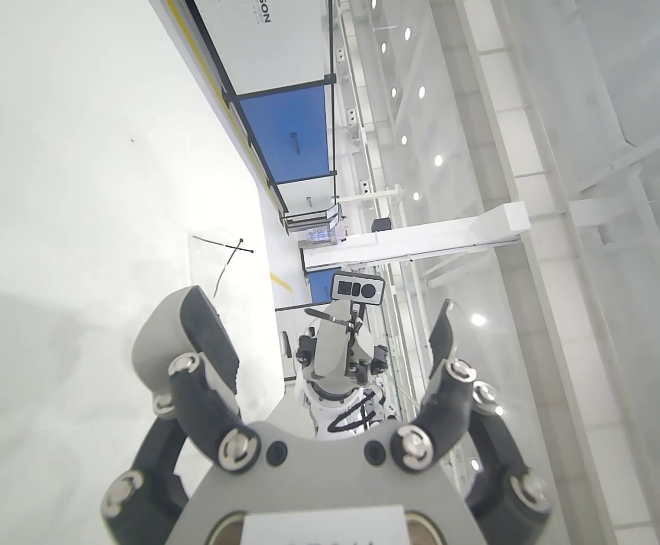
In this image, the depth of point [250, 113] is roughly 2.23 metres.
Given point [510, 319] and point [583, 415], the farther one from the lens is point [510, 319].
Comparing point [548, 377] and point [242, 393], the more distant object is point [548, 377].
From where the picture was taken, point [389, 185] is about 4.71 metres away.
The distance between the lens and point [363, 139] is 4.43 metres.
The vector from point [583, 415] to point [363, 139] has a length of 4.97 metres.
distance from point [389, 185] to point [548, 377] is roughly 3.92 metres
